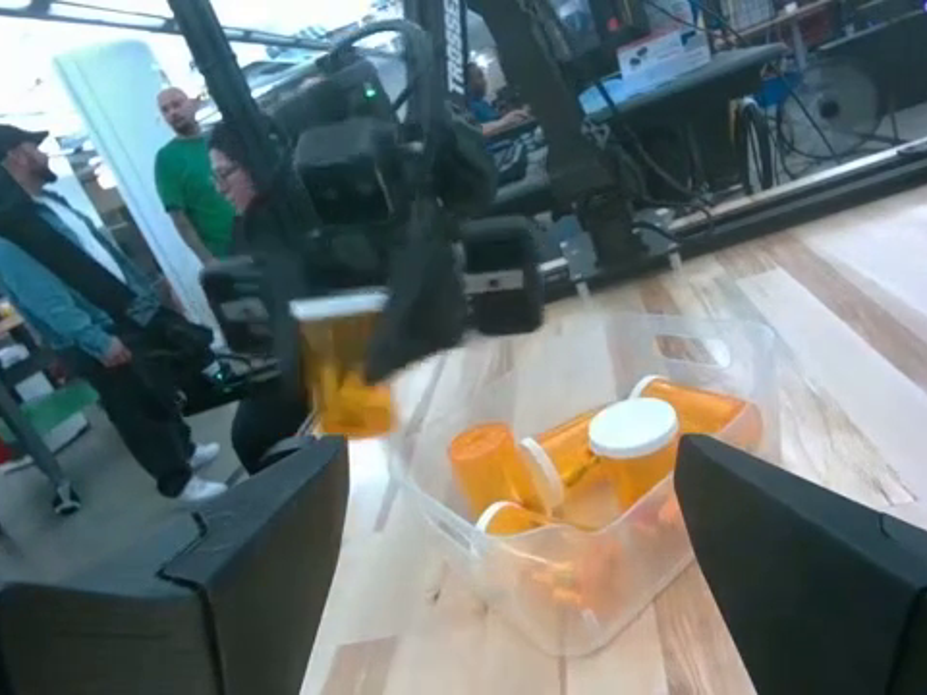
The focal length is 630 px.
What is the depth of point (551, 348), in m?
0.630
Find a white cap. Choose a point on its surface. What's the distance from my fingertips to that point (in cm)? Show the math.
Where the fingertips would meet: at (517, 461), depth: about 10.9 cm
White cap: at (634, 427), depth: about 31.0 cm
Ahead = object depth - fingertip depth = 31.0 - 10.9 = 20.1 cm
Right of the fingertips: about 7.7 cm
Down from the fingertips: about 1.8 cm
Total distance = sqrt(ahead^2 + right^2 + down^2) = sqrt(20.1^2 + 7.7^2 + 1.8^2) = 21.6 cm
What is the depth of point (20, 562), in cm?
275.6
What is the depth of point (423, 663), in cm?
32.2
